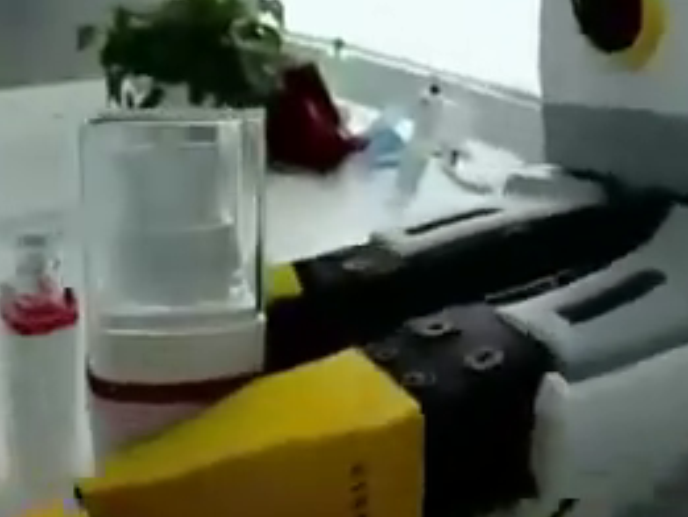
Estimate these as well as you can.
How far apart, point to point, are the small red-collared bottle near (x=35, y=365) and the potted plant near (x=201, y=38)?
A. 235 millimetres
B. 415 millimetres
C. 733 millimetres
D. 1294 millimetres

C

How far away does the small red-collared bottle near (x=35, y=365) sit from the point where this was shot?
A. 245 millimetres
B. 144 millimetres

A

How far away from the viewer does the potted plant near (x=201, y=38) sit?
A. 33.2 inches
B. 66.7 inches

A

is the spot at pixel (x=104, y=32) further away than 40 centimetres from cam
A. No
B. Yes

B

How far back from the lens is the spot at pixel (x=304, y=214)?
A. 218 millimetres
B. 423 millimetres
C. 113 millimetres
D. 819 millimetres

D

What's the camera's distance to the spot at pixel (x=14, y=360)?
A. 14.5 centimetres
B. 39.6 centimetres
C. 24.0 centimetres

C

